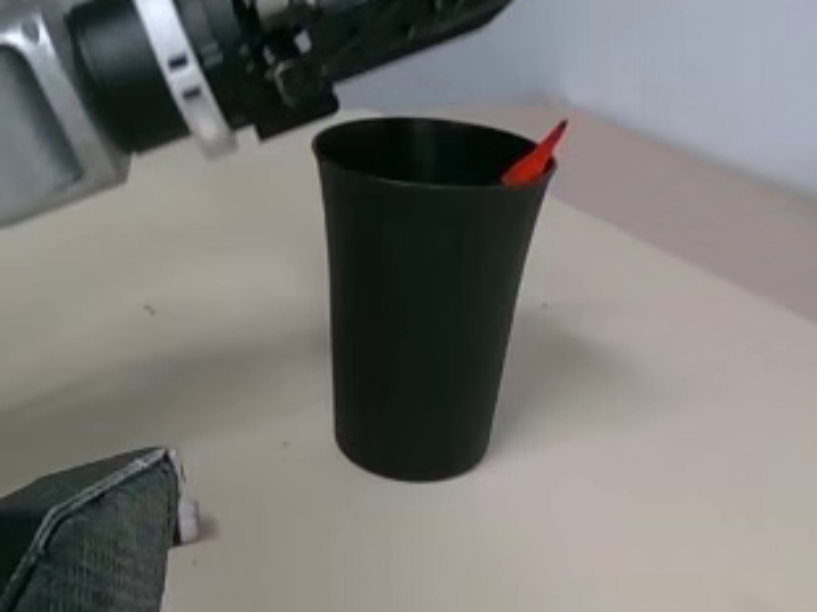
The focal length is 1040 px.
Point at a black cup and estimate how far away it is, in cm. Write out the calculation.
Location: (407, 354)
Edges: (434, 121), (434, 479)
Apparent size = 479 - 121 = 358 px
True size: about 13.0 cm
Depth = focal length * true size / apparent size = 1040 * 13.0 / 358 = 37.8 cm
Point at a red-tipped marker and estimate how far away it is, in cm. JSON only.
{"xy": [535, 166], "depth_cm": 33.6}
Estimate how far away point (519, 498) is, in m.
0.37
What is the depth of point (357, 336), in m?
0.35
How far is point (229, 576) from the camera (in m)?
0.32
